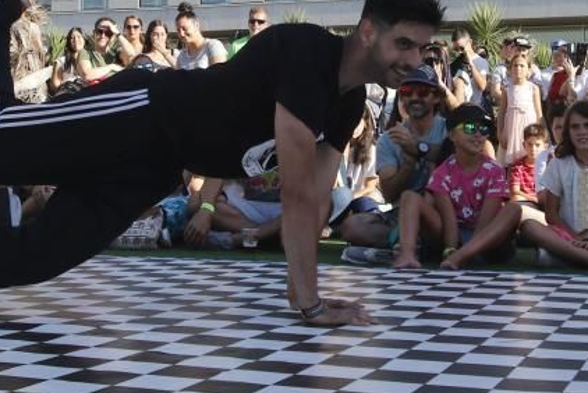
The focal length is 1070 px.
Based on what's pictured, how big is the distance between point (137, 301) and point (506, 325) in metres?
1.84

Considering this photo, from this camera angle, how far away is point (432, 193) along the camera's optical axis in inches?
276

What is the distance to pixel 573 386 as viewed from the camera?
338 centimetres

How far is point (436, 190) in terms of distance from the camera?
7.01 meters

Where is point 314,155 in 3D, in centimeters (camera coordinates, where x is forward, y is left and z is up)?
(380, -7, 15)

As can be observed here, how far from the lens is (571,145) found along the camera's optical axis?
22.5ft

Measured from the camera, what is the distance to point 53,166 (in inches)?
153

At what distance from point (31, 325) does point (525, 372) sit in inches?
82.5

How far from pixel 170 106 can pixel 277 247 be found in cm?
431

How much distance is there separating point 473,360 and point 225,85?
1.31 metres

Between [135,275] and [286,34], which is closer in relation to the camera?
[286,34]

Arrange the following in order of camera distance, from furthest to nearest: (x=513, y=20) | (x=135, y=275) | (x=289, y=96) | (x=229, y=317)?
(x=513, y=20) → (x=135, y=275) → (x=229, y=317) → (x=289, y=96)

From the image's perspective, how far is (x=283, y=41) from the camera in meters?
3.82

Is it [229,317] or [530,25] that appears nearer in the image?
[229,317]

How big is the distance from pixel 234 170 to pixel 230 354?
0.68m

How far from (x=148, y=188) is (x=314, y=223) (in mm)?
628

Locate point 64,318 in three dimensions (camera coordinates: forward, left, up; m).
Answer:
(4.75, 0.99, -0.52)

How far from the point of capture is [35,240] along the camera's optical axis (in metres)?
3.98

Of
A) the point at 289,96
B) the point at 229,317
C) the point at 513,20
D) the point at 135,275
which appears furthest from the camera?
the point at 513,20

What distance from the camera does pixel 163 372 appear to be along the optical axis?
361cm

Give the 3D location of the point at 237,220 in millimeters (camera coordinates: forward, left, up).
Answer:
(8085, 421, -179)

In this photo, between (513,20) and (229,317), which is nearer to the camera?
(229,317)

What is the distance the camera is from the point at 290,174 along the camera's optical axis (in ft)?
12.4
